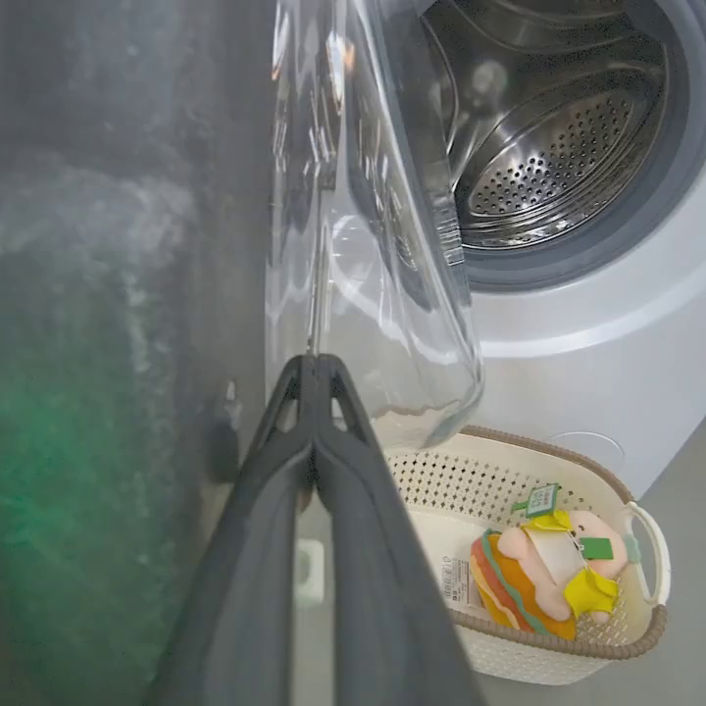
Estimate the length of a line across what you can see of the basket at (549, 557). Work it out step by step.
Actual size: about 25.5 cm
Edge pixels: (498, 433), (595, 670)
Size in the image = sqrt((595 - 498)^2 + (670 - 433)^2) = 256 px
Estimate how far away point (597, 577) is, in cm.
47.8
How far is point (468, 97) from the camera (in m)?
0.752
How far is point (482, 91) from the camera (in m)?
0.738
